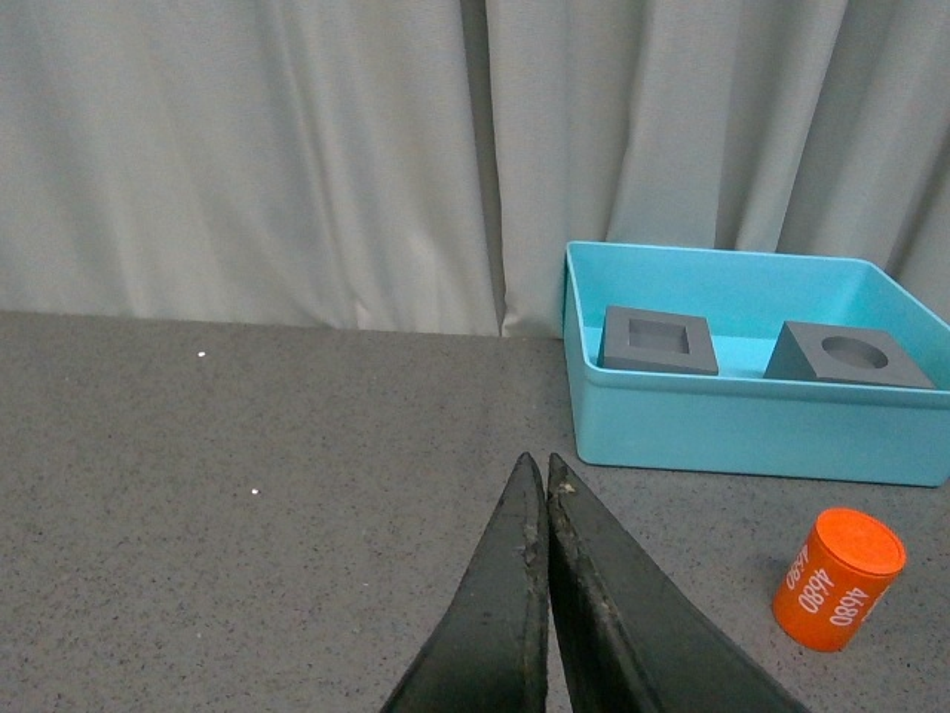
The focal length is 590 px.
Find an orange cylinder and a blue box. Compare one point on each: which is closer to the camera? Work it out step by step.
Orange cylinder: at (839, 577), depth ≈ 32.8 cm
Blue box: at (742, 431), depth ≈ 45.6 cm
Depths: 32.8 < 45.6
Answer: orange cylinder
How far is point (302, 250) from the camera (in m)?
0.623
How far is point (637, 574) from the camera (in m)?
0.071
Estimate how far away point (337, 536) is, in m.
0.425
